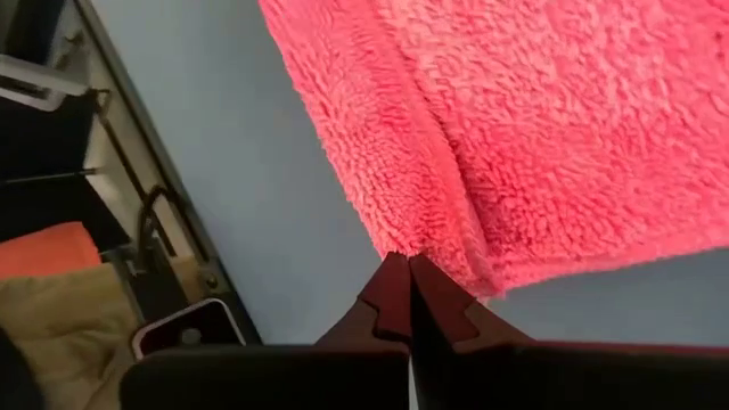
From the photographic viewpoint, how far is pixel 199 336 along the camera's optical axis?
17.5 cm

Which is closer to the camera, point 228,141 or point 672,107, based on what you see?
point 672,107

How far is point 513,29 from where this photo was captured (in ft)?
0.326

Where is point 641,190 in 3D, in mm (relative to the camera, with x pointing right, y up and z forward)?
(71, 4, 94)

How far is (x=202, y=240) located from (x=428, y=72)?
0.156m

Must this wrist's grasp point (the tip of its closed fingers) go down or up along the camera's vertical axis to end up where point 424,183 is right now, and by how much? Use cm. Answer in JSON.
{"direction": "up", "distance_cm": 2.5}

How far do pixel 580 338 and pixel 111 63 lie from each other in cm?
28.0

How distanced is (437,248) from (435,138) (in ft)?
0.108

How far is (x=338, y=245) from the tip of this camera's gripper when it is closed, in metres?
0.051

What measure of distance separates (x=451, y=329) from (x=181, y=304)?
162 millimetres

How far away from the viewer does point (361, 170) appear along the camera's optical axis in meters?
0.114

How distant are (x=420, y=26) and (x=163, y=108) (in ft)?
0.530

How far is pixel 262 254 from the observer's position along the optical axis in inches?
7.18

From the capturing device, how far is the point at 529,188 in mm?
103

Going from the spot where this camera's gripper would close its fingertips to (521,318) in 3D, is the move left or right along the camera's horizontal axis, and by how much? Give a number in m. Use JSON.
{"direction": "right", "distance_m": 0.040}

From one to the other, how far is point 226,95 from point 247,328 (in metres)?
0.118

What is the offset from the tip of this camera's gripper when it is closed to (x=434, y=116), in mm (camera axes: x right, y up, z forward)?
(10, 45, 2)

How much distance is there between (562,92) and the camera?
0.097 metres

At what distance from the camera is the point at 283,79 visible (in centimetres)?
15.6

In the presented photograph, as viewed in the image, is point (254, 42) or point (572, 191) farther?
point (254, 42)

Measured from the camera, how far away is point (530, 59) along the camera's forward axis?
99 millimetres

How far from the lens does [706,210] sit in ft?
0.291

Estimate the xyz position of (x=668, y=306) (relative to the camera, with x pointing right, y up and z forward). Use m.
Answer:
(0.081, -0.027, 0.098)

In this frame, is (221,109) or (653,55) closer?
(653,55)

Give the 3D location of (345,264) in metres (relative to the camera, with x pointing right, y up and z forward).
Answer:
(-0.008, -0.024, 0.155)
